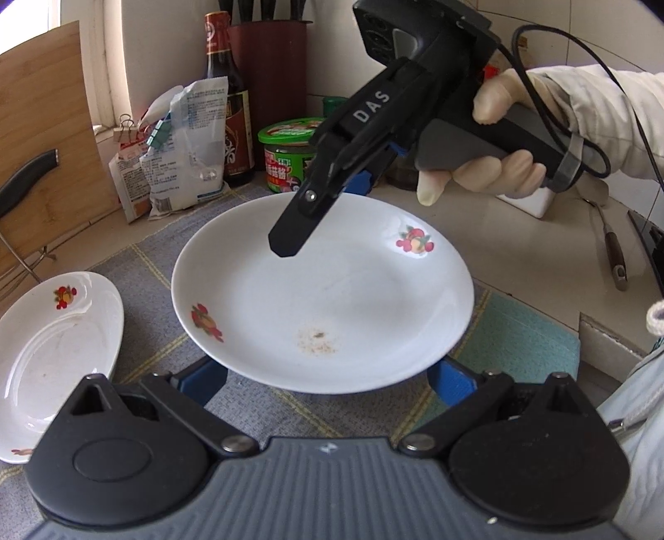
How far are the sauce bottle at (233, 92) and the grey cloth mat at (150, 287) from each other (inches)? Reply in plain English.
A straight line from the sauce bottle at (233, 92) to the grey cloth mat at (150, 287) would be 9.8 inches long.
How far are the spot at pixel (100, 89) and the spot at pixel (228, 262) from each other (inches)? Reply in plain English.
A straight line from the spot at pixel (100, 89) to the spot at pixel (228, 262) would be 17.2 inches long.
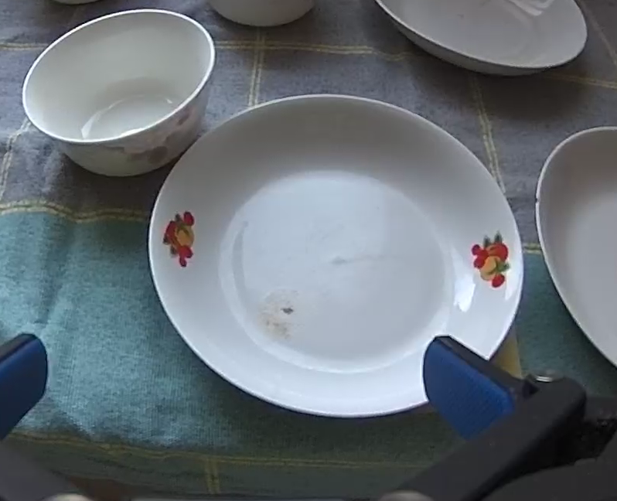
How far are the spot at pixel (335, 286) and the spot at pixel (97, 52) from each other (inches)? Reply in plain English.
A straight line from the spot at pixel (335, 286) to the spot at pixel (97, 52) would be 7.8 inches long.
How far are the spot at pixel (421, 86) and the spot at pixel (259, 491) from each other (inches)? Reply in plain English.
A straight line from the spot at pixel (421, 86) to the spot at pixel (259, 491) would be 10.7 inches long.
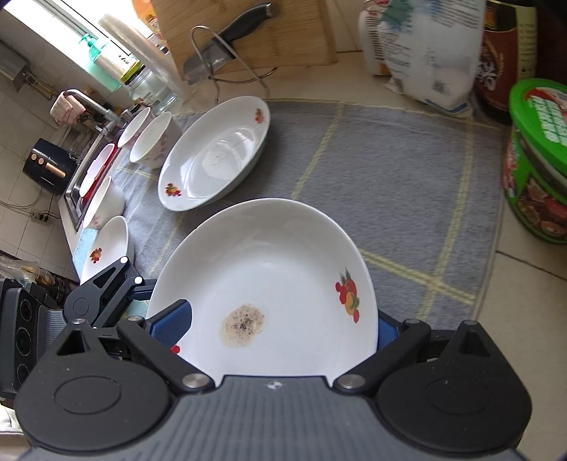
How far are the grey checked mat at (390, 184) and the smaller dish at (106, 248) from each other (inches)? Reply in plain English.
A straight line from the grey checked mat at (390, 184) to the smaller dish at (106, 248) would be 17.8 inches long.
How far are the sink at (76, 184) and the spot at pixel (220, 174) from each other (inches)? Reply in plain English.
A straight line from the sink at (76, 184) to the spot at pixel (220, 174) would be 43.9 inches long.
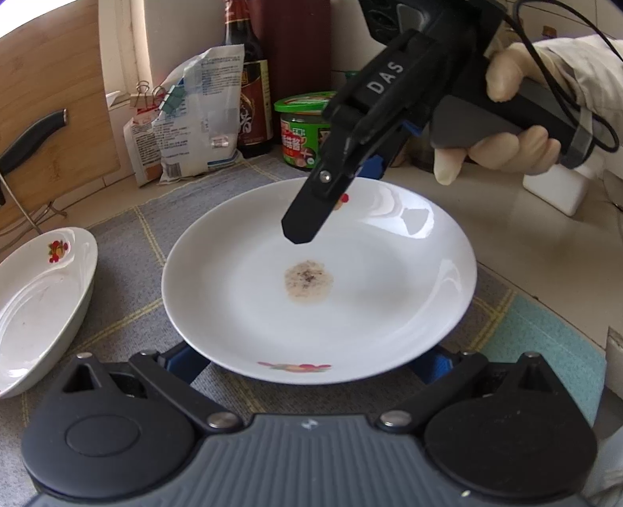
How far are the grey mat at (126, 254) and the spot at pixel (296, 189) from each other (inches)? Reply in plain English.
A straight line from the grey mat at (126, 254) to the spot at pixel (296, 189) would be 6.2 inches long.
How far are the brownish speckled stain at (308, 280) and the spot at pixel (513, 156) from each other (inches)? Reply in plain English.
A straight line from the brownish speckled stain at (308, 280) to the spot at pixel (513, 156) would be 5.8 inches long.
